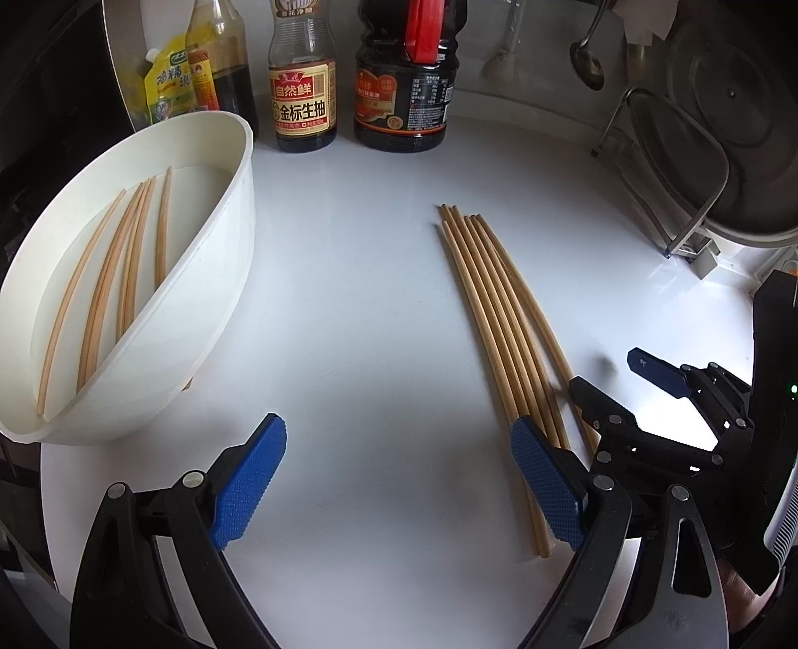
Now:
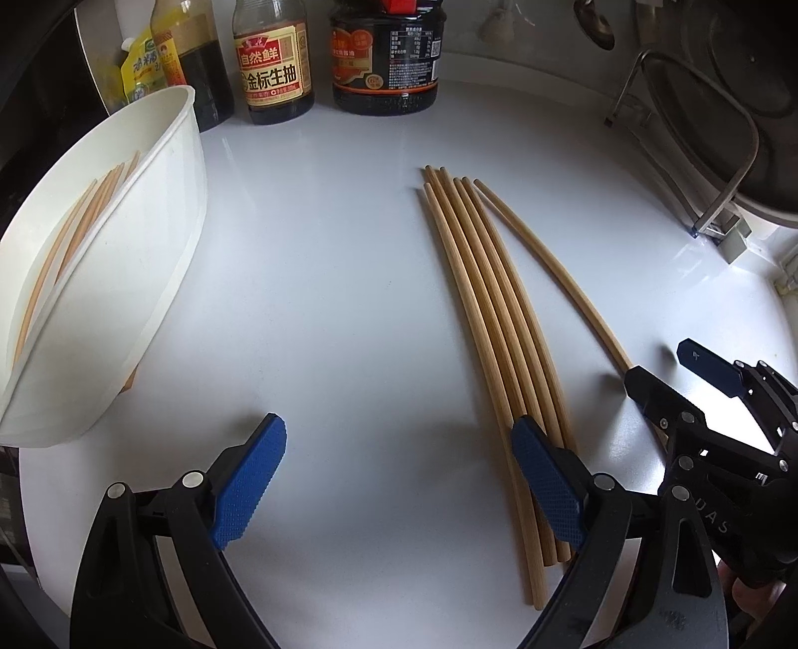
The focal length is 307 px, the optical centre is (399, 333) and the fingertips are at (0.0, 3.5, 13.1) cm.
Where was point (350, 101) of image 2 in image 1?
[370, 136]
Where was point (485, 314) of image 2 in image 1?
[495, 333]
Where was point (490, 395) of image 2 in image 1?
[499, 396]
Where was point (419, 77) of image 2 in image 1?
[433, 120]
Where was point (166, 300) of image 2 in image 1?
[231, 310]
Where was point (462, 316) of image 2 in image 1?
[477, 336]
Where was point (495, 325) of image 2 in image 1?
[502, 342]
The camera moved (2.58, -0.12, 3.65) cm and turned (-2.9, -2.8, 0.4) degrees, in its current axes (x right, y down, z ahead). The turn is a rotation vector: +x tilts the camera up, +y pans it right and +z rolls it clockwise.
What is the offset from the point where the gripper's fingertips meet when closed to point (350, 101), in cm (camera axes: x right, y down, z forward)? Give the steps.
Match in image 1: (370, 136)
Lens distortion: too large to triangulate
Depth by eye ≈ 21.3 cm
Right of the camera ≈ -4.3 cm
Down from the camera ≈ -20.7 cm
Offset = (right, down, depth) - fingertips = (-4.3, -20.7, 21.3) - (0.0, 3.5, 13.1) = (-4.3, -24.2, 8.2) cm
If I closed now, would that point be between the fingertips? no
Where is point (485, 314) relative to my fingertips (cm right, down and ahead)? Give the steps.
Match in image 1: (495, 333)
Lens distortion: small
With the camera's turn undone = (495, 333) rotated by (2.9, 2.8, -0.4) degrees = (512, 317)
Shift in x = 512 - 485 = 27 px
Pixels from centre = 512 - 399 = 113 px
Depth = (focal length · move right - pixels from centre · move ahead) / shift = (307 · 2.58 - 113 · 3.65) / 27 = (792.06 - 412.45) / 27 = 379.61 / 27 = 14.1 cm
Right of the camera ≈ 4.1 cm
Down from the camera ≈ -0.9 cm
Offset = (right, down, depth) - fingertips = (4.1, -0.9, 14.1) - (0.0, 3.5, 13.1) = (4.1, -4.4, 1.0) cm
If I closed now, would that point be between the fingertips? no
